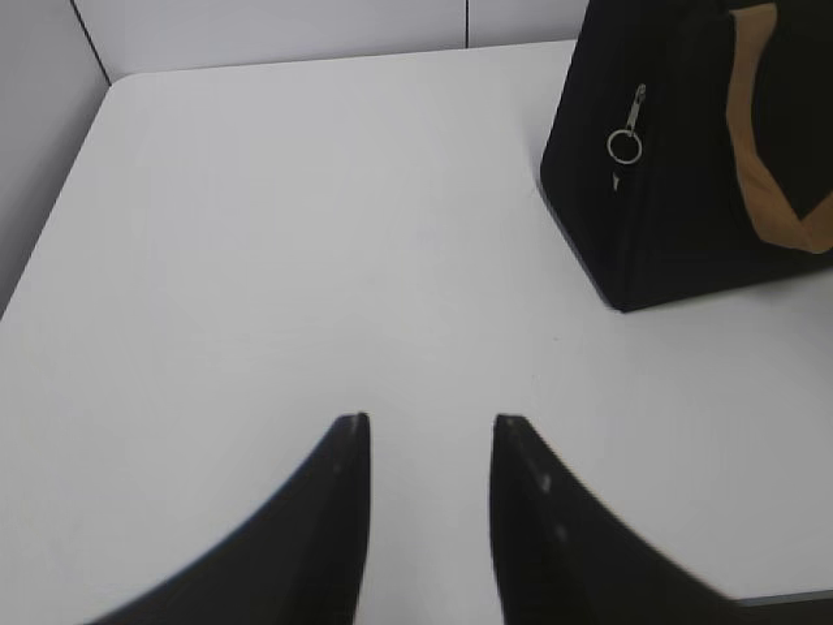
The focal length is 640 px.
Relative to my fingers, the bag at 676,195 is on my right.
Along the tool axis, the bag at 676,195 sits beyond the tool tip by 10.3 in.
